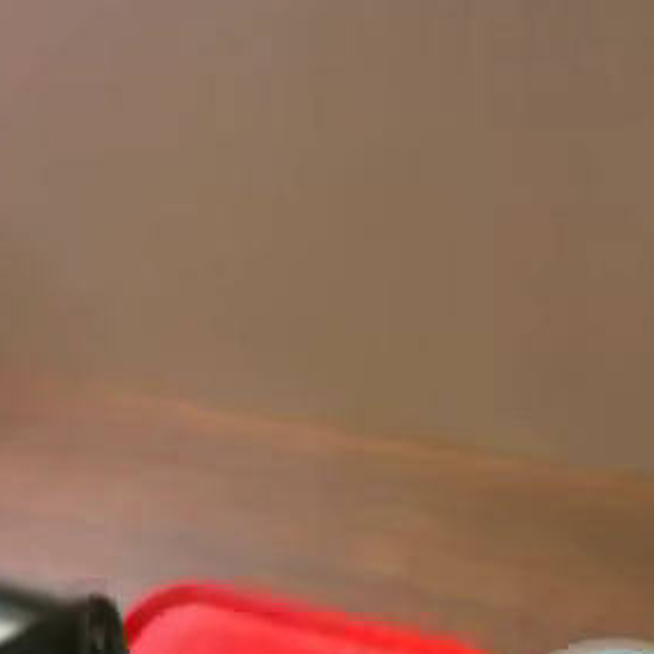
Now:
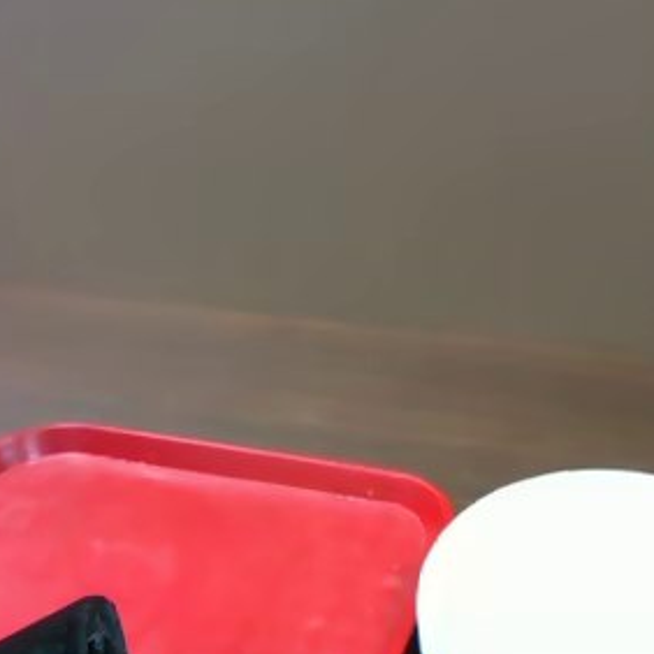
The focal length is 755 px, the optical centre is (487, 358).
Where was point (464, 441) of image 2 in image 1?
[510, 595]
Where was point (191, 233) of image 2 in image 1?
[274, 360]
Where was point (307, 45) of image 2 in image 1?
[374, 227]
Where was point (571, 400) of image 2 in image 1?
[600, 545]
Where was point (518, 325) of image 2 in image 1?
[557, 453]
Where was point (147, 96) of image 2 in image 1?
[235, 255]
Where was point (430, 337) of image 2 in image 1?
[481, 461]
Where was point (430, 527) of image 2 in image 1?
out of view
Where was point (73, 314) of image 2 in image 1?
[177, 427]
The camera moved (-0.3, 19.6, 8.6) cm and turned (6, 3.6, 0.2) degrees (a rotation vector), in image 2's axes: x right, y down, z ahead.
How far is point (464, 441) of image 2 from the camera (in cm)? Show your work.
In image 1: (510, 595)
Lens distortion: small
Corrected for the turn = (510, 595) rotated by (-6, -3.6, -0.2) degrees = (463, 685)
Parallax in y = 685 - 441 = 244 px
Pixels from centre = 685 - 358 = 327 px
Depth = (focal length * move down - pixels from centre * move ahead) / parallax = (755 * 19.6 - 327 * 8.6) / 244 = (14798 - 2812.2) / 244 = 11985.8 / 244 = 49.1 cm
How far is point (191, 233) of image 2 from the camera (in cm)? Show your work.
In image 1: (274, 360)
Lens distortion: small
Corrected for the turn = (274, 360) rotated by (-6, -3.6, -0.2) degrees = (220, 441)
Parallax in y = 441 - 233 = 208 px
Pixels from centre = 441 - 358 = 83 px
Depth = (focal length * move down - pixels from centre * move ahead) / parallax = (755 * 19.6 - 83 * 8.6) / 208 = (14798 - 713.8) / 208 = 14084.2 / 208 = 67.7 cm
